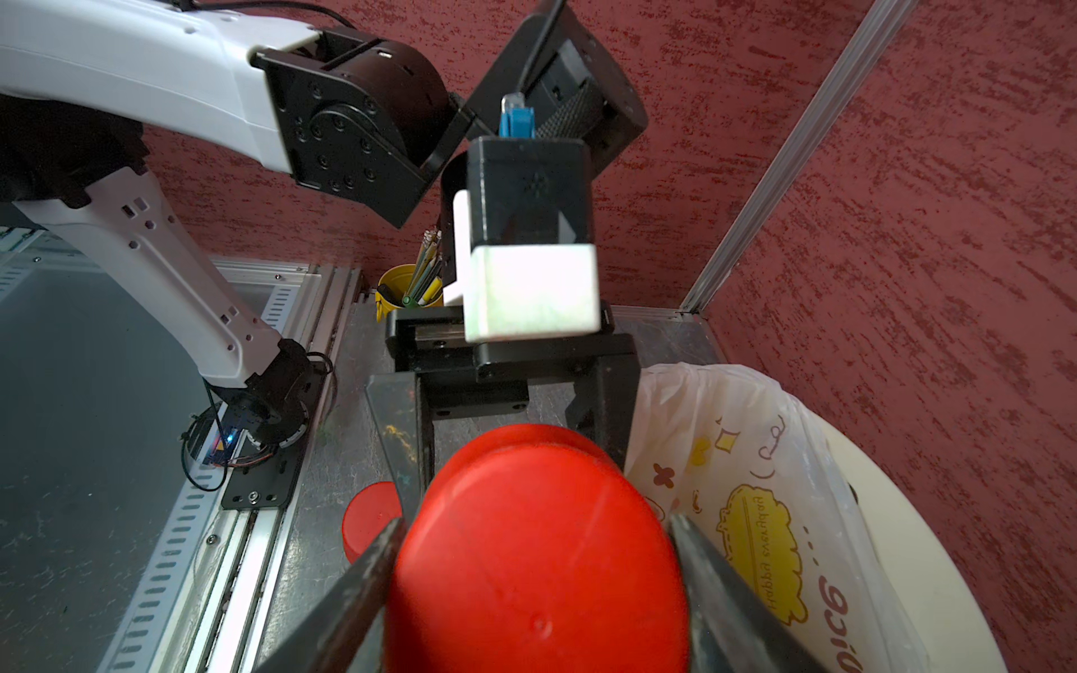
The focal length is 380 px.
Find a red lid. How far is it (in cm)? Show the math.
Position in the image: (536, 578)
Edge pixels: (401, 549), (672, 549)
Apparent size = 672 - 401 = 271 px
Physical size ~ 5.6 cm
Distance from the camera = focal length * physical size / apparent size = 380 * 5.6 / 271 = 7.9 cm
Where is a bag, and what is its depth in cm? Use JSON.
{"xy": [731, 461], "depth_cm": 33.4}
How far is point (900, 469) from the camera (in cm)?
48.0
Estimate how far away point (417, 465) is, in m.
0.14
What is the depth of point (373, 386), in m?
0.15
